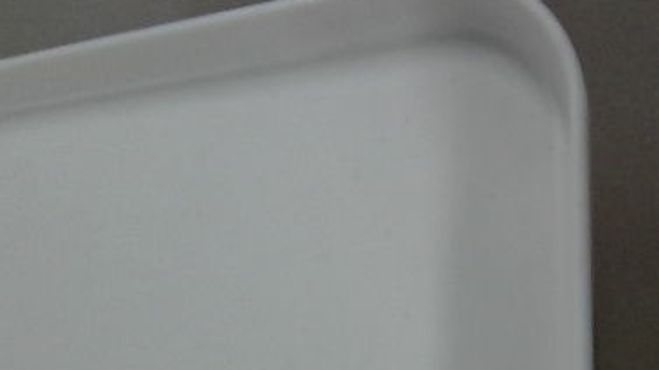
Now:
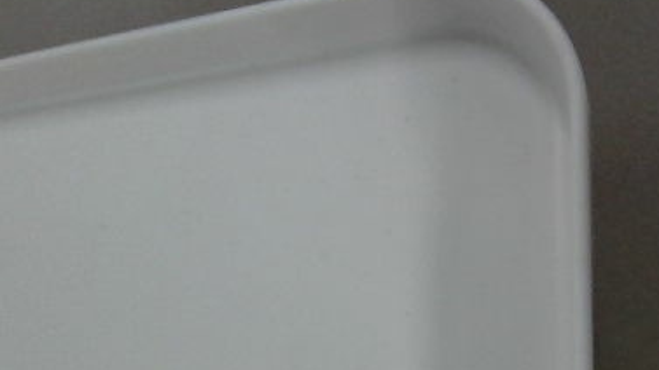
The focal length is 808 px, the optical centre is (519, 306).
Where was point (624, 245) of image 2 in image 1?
[614, 270]
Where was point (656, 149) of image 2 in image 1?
[644, 182]
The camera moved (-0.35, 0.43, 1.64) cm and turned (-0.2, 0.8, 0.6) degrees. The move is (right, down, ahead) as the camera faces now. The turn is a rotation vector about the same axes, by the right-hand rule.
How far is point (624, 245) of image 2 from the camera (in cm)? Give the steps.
Same point in image 1: (614, 270)
Lens distortion: small
Without the rotation = (614, 270) rotated by (0.2, -0.8, -0.6) degrees = (602, 266)
Shift in x = 602 - 624 = -22 px
Pixels from centre = 602 - 519 = 83 px
Depth = (focal length · move right - pixels from centre · move ahead) / shift = (808 · (-0.35) - 83 · 1.64) / (-22) = (-282.8 - 136.12) / (-22) = -418.92 / (-22) = 19.0 cm
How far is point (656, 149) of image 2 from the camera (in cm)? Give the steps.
Same point in image 1: (644, 182)
Lens distortion: small
Without the rotation = (644, 182) rotated by (0.2, -0.8, -0.6) degrees = (631, 178)
Shift in y = 178 - 149 = 29 px
Pixels from centre = 178 - 306 = -128 px
Depth = (focal length · move down - pixels from centre · move ahead) / shift = (808 · 0.43 - (-128) · 1.64) / 29 = (347.44 - (-209.92)) / 29 = 557.36 / 29 = 19.2 cm
